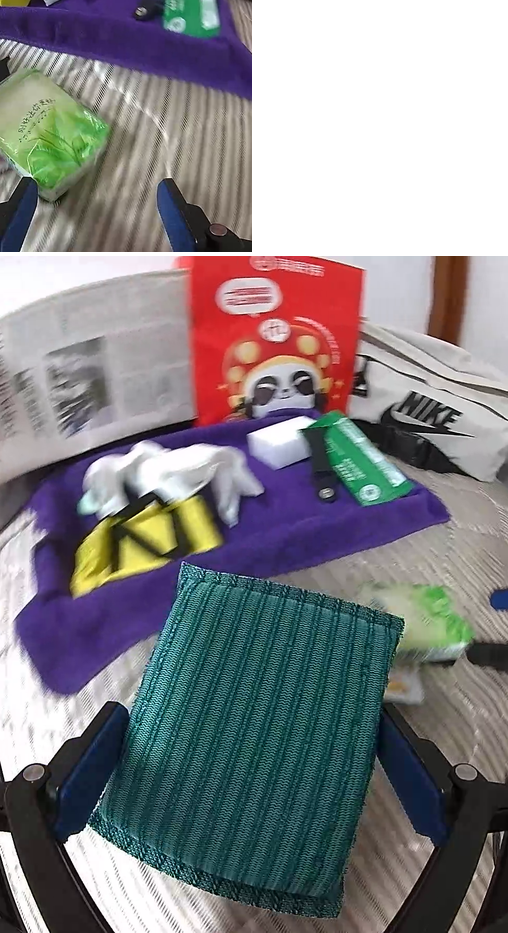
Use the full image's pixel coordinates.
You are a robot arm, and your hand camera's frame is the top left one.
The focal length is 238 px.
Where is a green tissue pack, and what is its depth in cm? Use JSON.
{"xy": [46, 136], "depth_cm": 12.8}
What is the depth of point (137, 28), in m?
0.163
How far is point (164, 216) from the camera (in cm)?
10.2
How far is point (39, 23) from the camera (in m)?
0.183
